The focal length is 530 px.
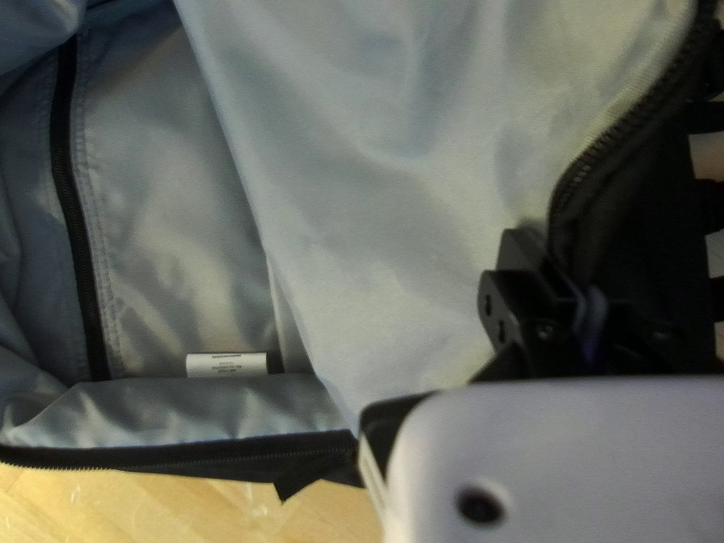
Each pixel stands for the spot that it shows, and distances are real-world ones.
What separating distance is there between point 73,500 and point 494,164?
319mm

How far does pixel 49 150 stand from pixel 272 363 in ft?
0.584

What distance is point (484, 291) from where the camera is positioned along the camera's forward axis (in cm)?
15.2

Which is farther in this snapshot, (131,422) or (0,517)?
(0,517)

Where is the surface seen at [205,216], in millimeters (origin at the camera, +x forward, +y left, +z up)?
(298, 89, 31)

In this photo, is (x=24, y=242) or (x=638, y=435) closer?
(x=638, y=435)

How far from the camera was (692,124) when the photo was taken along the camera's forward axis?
31.8 centimetres

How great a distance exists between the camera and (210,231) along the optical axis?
0.298 m

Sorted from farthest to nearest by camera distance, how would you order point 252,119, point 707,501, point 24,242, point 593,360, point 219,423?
point 24,242 > point 219,423 > point 252,119 > point 593,360 > point 707,501

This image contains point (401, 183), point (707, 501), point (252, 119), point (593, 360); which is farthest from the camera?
point (252, 119)

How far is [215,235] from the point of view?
297 mm

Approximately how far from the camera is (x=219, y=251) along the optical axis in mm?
297

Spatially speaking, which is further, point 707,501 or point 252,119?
point 252,119

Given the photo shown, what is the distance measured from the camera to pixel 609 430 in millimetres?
76

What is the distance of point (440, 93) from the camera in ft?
0.531

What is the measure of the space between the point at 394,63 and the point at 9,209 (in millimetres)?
248

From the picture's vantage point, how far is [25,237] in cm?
29.7

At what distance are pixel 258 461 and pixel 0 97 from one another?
25.6 cm

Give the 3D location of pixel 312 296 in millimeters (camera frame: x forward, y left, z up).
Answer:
(200, 19, -10)

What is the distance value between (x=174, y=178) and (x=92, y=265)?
0.068 m

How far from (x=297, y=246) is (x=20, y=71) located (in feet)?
0.742

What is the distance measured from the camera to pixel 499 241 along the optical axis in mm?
161

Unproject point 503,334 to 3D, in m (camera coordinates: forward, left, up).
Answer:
(0.136, -0.035, -0.016)
